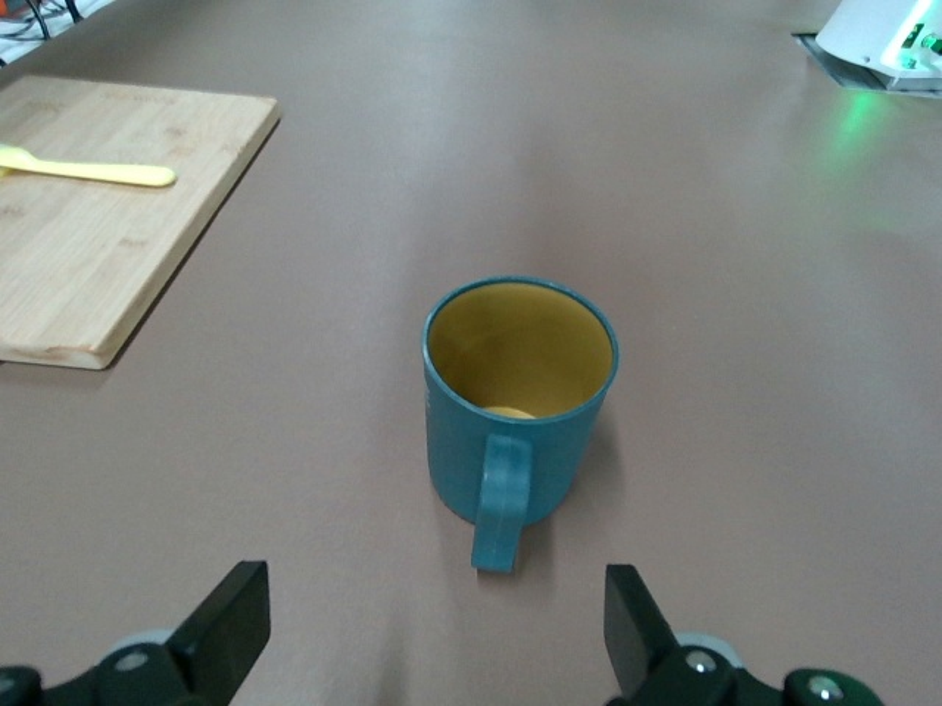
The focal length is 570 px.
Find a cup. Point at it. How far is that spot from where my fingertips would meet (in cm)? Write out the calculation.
Where the fingertips would meet: at (439, 574), depth ~ 16.4 cm
Cup: at (518, 349), depth ~ 28.4 cm
Ahead = object depth - fingertip depth = 28.4 - 16.4 = 12.0 cm
Right of the fingertips ~ 3.2 cm
Down from the fingertips ~ -6.7 cm
Total distance = sqrt(ahead**2 + right**2 + down**2) = sqrt(12.0**2 + 3.2**2 + (-6.7)**2) = 14.1 cm
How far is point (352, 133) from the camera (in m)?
0.535
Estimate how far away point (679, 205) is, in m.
0.487
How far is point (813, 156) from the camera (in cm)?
56.5
